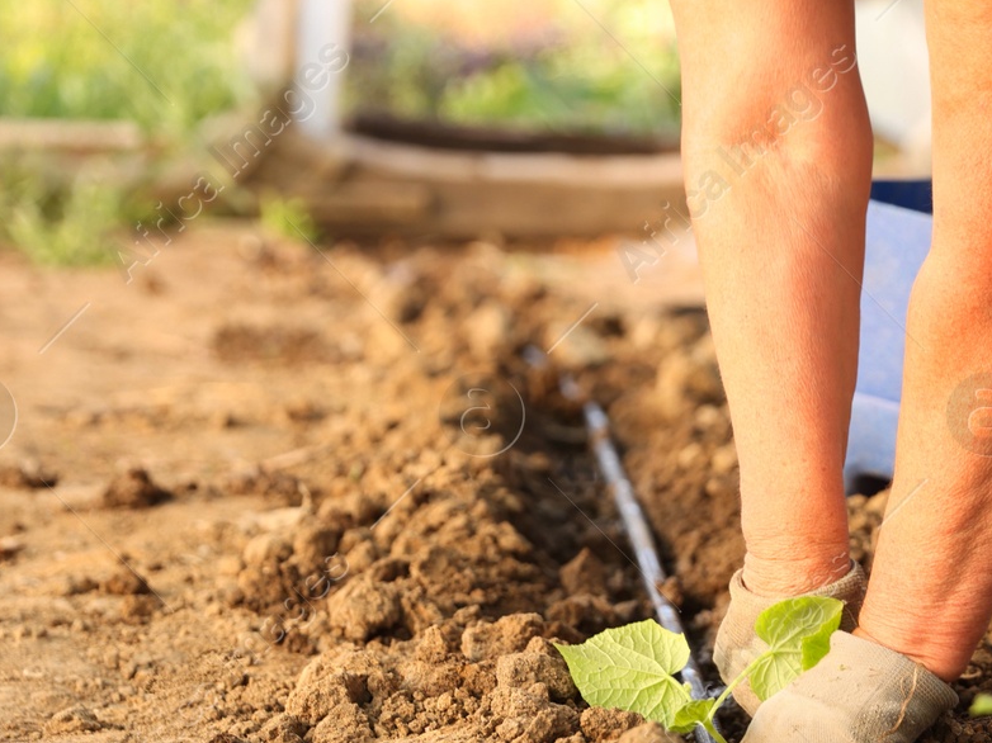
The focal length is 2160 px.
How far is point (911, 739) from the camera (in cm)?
93.6
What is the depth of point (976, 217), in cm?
85.1
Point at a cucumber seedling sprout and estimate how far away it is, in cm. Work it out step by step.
Location: (667, 652)
Edge pixels: (574, 685), (840, 625)
Span in pixels = sqrt((840 - 574)^2 + (685 - 625)^2) = 273 px
Actual span: about 11.9 cm
Distance from the camera = focal length * actual span / span in pixels = 2160 * 11.9 / 273 = 94.2 cm
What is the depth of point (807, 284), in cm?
95.7
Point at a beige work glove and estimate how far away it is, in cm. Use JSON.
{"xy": [840, 719], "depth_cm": 91.5}
